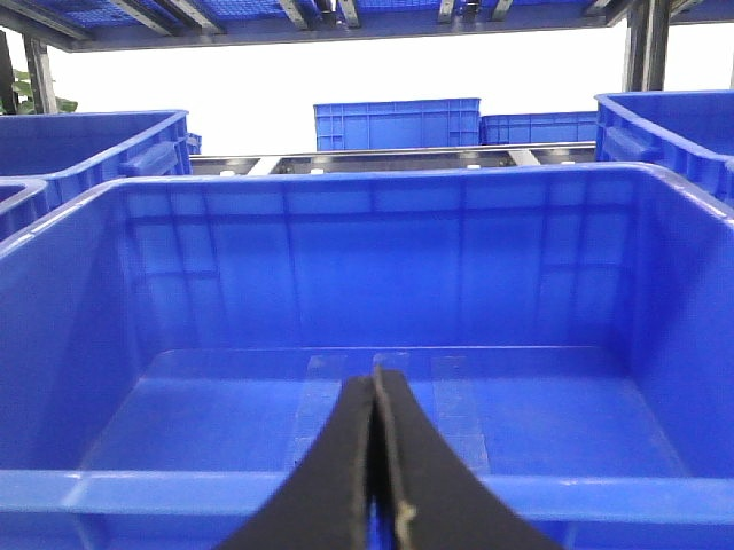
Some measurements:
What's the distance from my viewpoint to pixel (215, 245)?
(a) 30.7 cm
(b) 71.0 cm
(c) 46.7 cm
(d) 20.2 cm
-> (c)
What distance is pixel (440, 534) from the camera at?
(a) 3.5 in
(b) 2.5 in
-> (b)
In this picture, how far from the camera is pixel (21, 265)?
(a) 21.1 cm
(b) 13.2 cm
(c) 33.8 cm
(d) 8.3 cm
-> (c)
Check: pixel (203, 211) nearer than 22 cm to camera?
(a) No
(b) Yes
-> (a)
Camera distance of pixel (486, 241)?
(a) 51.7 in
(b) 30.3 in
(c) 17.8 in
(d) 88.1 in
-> (c)
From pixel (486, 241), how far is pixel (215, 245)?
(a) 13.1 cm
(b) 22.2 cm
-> (b)
